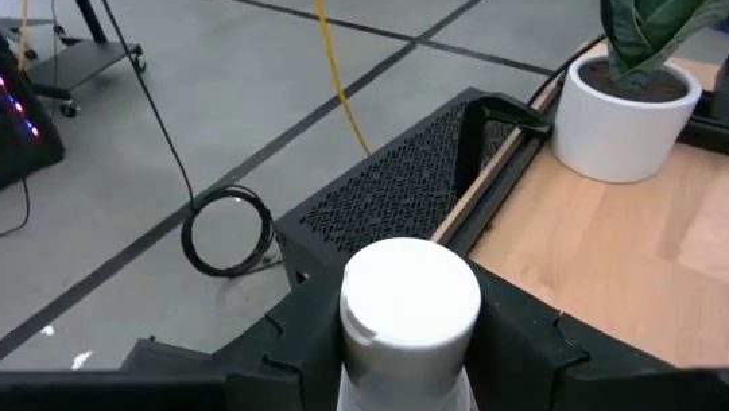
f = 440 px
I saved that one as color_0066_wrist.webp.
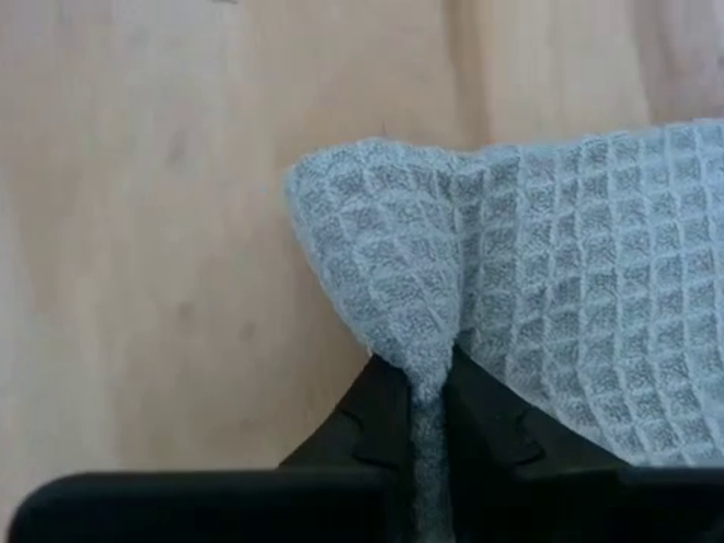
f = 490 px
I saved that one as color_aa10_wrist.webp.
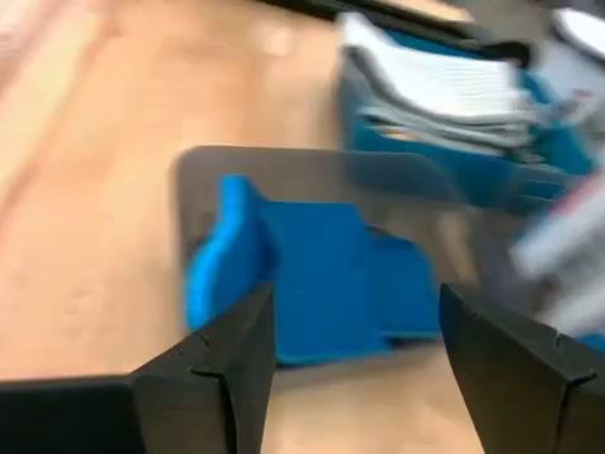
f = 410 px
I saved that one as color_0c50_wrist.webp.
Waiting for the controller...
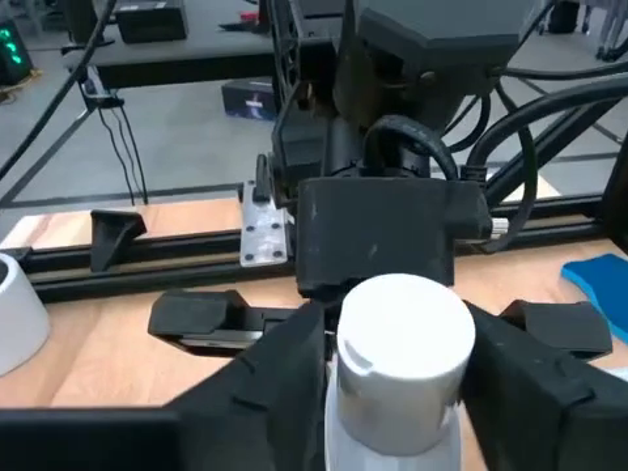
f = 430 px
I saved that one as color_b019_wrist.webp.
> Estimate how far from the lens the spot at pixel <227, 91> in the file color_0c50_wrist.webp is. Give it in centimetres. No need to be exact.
Roughly 42 centimetres.
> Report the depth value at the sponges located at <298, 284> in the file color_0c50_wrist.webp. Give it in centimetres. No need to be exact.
24 centimetres, roughly.
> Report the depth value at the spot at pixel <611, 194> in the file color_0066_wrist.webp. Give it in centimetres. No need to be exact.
That's 36 centimetres.
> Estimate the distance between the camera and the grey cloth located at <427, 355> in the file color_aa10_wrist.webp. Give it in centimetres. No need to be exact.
Around 9 centimetres.
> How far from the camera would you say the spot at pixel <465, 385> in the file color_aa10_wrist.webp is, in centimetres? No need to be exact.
About 8 centimetres from the camera.
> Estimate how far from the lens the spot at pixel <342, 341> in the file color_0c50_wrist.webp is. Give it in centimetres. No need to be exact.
About 23 centimetres from the camera.
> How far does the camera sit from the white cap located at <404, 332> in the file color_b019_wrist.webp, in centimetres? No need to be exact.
8 centimetres from the camera.
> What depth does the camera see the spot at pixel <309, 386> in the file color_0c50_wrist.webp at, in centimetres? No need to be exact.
Its depth is about 26 centimetres.
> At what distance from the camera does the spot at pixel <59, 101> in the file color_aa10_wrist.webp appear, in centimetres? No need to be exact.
It's roughly 11 centimetres from the lens.
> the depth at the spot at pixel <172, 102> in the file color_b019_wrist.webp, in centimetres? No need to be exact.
333 centimetres from the camera.
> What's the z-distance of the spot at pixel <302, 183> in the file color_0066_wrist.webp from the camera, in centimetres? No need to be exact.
Close to 167 centimetres.
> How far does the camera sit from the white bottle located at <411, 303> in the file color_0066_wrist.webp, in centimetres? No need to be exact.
Maybe 8 centimetres.
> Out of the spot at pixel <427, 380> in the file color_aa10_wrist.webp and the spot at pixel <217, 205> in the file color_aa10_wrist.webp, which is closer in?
The spot at pixel <427, 380> in the file color_aa10_wrist.webp sits closer.
